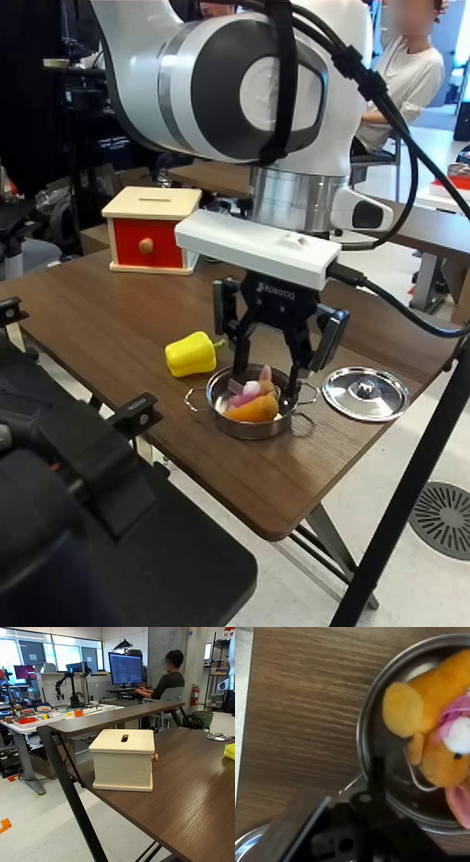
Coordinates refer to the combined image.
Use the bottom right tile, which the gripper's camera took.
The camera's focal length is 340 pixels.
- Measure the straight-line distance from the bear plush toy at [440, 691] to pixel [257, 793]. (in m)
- 0.131 m.
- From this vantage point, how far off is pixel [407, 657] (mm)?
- 184 mm.
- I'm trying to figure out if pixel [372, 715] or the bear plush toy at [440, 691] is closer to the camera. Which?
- The bear plush toy at [440, 691].
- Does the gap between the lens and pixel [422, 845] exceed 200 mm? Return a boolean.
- False
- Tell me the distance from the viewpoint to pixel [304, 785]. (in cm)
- 22.0 cm.
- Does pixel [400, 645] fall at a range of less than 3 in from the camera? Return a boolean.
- False
